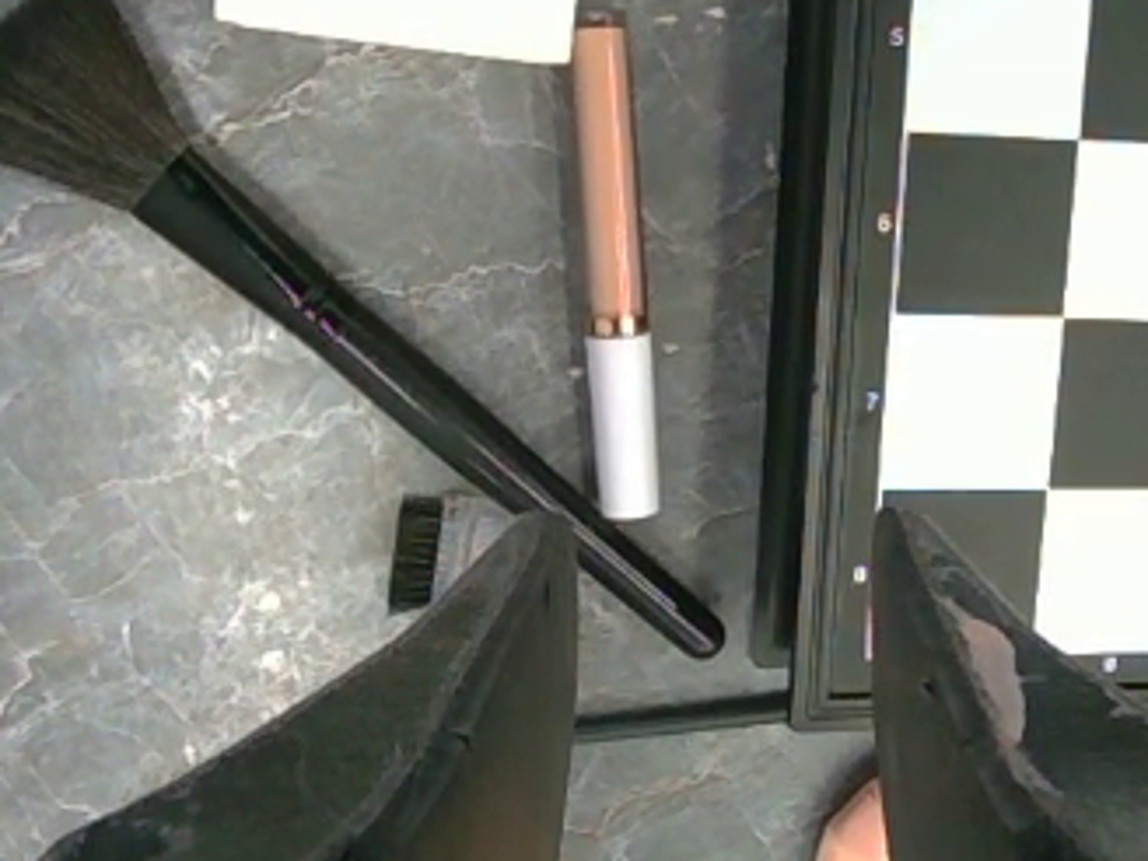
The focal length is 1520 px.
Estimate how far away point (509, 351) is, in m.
0.321
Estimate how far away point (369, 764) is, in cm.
8.4
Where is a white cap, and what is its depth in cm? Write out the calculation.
Location: (624, 467)
Opposite edges: (617, 339), (630, 520)
Size in the image = √((630 − 617)² + (520 − 339)²) = 181 px
Physical size ≈ 3.9 cm
Distance = focal length × physical size ÷ size in the image = 1520 × 3.9 ÷ 181 = 32.8 cm
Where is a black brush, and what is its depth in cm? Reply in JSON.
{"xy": [68, 117], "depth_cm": 28.1}
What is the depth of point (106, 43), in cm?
28.2
